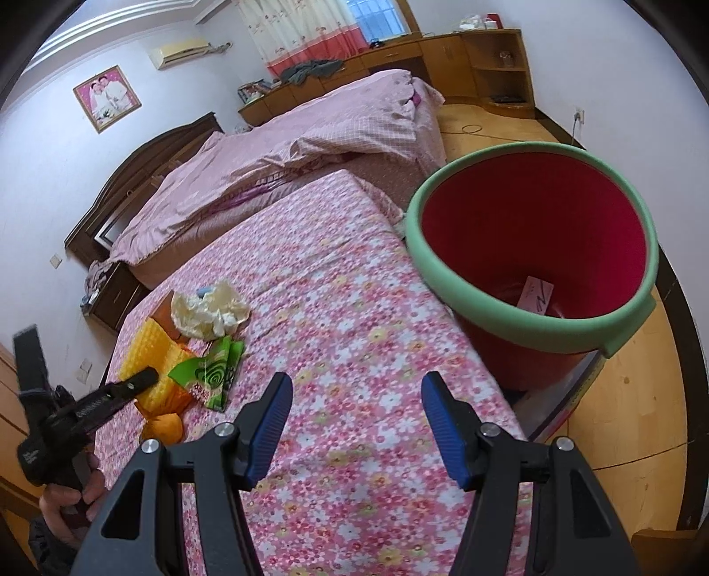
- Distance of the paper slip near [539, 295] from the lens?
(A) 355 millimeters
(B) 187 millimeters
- A
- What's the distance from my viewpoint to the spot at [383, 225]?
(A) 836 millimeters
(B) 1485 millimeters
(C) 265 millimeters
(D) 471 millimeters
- C
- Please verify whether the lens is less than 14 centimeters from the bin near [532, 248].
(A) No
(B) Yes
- A
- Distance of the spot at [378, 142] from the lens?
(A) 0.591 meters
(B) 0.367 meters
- A
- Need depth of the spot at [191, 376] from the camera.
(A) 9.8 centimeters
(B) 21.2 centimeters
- B
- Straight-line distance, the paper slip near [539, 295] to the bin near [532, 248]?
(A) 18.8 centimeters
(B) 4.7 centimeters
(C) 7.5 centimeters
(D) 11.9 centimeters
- C
